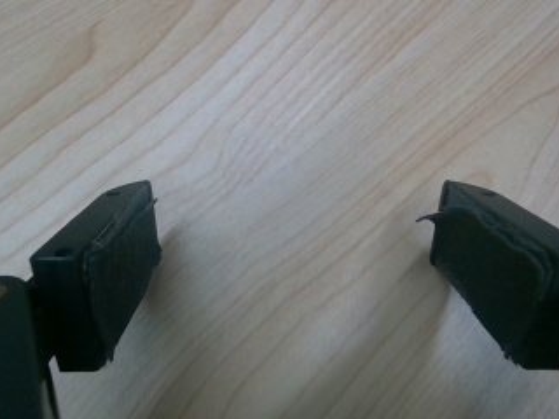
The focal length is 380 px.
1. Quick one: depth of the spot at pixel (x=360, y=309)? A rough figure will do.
approx. 10cm
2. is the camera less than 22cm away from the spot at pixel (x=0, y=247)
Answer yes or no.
yes
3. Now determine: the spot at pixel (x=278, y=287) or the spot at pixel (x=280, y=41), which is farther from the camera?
the spot at pixel (x=280, y=41)
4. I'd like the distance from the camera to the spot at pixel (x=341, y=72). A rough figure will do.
approx. 13cm
